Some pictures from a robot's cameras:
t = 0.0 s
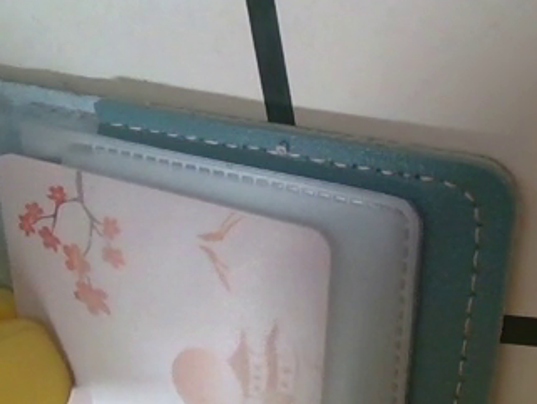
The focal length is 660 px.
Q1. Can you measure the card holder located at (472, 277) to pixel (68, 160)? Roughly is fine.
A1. ~6 cm.

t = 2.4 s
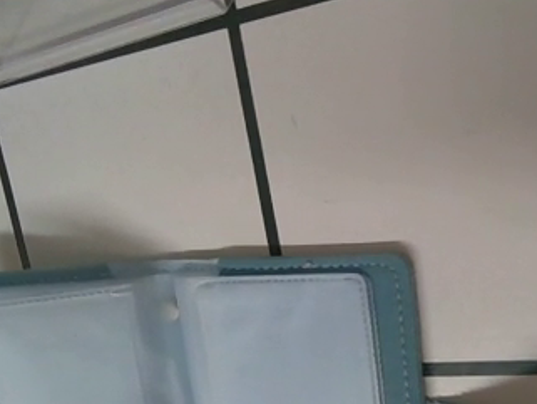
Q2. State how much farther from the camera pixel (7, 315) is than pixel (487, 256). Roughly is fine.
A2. ~6 cm.

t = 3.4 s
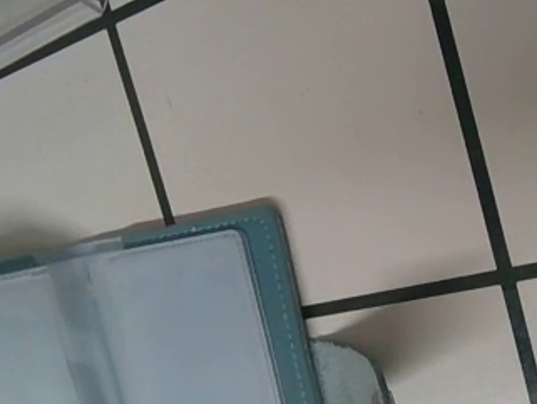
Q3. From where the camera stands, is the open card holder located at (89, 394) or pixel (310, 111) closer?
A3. Pixel (310, 111).

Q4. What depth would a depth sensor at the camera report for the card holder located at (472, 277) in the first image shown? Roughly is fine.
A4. ~7 cm.

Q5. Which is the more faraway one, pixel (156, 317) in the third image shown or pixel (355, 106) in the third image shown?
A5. Pixel (156, 317) in the third image shown.

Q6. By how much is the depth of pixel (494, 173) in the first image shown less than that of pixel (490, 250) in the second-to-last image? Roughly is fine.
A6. 9 cm.

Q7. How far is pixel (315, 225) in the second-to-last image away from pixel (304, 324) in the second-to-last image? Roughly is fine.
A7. ~3 cm.

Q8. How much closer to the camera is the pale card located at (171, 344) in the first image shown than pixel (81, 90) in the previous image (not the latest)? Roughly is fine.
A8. 12 cm.

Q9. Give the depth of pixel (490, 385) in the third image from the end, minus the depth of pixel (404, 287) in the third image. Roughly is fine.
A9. -10 cm.

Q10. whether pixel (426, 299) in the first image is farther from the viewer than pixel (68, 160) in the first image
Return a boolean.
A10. False

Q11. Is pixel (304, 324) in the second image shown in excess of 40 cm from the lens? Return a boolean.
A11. False

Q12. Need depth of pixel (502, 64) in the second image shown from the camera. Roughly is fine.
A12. ~15 cm.

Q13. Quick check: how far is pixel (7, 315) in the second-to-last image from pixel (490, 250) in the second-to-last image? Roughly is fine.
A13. ~15 cm.

